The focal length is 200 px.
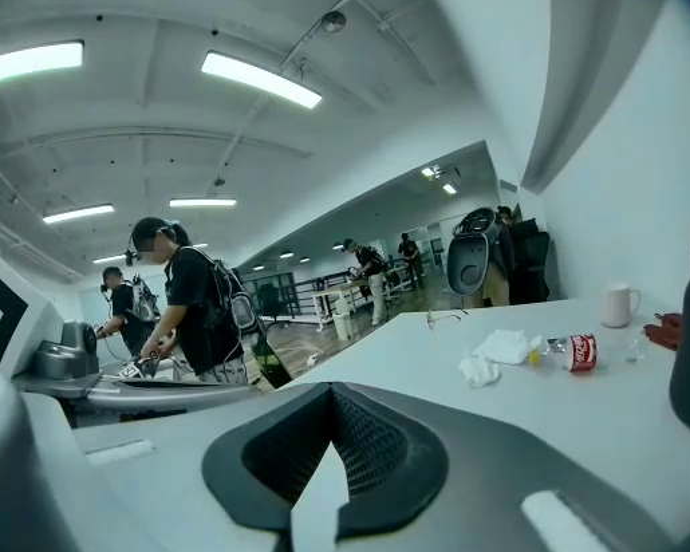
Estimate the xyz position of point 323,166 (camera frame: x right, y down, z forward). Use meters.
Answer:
(-0.356, -1.895, 3.272)

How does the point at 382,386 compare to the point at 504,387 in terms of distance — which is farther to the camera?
the point at 382,386

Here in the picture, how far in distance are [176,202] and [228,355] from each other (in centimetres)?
314.4

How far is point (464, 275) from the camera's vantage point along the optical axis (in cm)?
126.8

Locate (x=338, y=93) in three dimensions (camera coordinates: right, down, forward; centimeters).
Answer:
(-5.5, -231.3, 207.5)

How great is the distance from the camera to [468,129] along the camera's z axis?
6.114 ft

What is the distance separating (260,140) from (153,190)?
7.962 ft

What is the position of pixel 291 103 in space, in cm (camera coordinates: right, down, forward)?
(-66.6, -224.8, 214.0)

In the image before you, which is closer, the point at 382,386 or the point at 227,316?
the point at 382,386

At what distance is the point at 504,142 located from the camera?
154.7cm

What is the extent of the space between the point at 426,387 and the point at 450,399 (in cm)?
6.2

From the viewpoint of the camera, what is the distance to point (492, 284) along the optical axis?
3.997 ft

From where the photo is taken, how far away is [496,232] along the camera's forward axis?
1174 millimetres

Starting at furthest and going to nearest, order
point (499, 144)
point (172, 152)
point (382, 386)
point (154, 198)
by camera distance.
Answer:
point (154, 198) > point (172, 152) > point (499, 144) > point (382, 386)

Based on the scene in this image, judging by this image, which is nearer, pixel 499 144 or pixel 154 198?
pixel 499 144

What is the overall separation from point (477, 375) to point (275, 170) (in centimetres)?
437.1

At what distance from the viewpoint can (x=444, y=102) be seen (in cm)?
193.5

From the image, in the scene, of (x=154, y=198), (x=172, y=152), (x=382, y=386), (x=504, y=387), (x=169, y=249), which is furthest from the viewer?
(x=154, y=198)

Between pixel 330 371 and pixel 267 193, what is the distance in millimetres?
4663

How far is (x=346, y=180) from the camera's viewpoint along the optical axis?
119.74 inches

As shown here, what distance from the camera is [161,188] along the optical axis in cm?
287.4

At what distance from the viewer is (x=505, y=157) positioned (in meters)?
1.62

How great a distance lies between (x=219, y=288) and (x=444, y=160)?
275.9 centimetres
